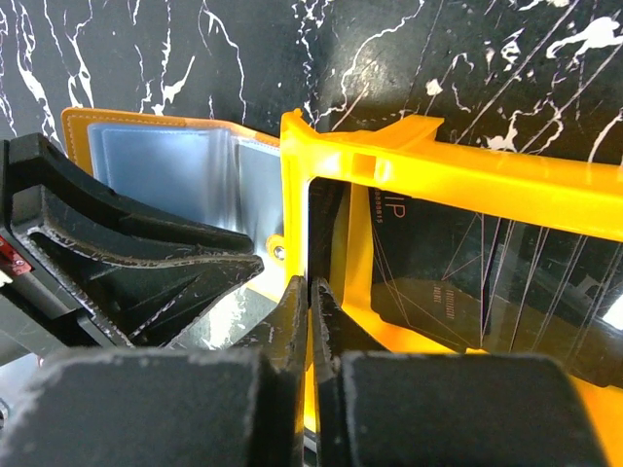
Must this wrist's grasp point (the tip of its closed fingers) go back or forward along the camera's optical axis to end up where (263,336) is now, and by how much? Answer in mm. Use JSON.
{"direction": "back", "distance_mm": 61}

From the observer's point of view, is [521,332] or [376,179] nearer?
[376,179]

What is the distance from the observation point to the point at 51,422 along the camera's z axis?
0.031 meters

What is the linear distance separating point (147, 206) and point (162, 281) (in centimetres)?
4.0

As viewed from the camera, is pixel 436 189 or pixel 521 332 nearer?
pixel 436 189

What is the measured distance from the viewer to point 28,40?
0.262 meters

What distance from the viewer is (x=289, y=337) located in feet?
0.285

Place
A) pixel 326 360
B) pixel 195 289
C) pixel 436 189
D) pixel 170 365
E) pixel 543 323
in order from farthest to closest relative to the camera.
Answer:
1. pixel 195 289
2. pixel 543 323
3. pixel 436 189
4. pixel 326 360
5. pixel 170 365

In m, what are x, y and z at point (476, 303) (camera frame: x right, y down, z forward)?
(0.077, 0.031, 0.182)

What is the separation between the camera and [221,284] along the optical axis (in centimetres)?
20.7

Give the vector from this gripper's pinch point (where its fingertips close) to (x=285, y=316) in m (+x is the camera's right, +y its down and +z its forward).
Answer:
(-0.006, 0.001, -0.048)

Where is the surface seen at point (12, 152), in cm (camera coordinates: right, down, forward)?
(-11.8, -3.3, 14.7)

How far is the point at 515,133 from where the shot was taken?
151 mm

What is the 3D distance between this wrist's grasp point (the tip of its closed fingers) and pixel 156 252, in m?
0.072

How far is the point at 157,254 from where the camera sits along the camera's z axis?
6.61 inches

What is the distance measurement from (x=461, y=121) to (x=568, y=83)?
0.038m

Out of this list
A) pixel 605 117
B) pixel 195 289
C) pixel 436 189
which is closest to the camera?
pixel 436 189

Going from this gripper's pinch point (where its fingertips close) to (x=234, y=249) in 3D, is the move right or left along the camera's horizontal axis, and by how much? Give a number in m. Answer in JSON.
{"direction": "left", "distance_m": 0.045}

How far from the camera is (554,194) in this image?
3.55 inches

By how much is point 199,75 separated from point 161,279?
0.372 feet

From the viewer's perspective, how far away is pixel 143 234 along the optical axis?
0.184 metres

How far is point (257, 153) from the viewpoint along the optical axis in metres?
0.207

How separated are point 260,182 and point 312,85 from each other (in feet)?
0.198

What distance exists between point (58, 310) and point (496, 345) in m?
0.194

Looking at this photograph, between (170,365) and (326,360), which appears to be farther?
(326,360)

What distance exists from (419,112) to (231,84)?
10.1 cm

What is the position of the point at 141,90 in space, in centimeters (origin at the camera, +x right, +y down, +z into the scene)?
(-10.7, -9.0, 23.2)
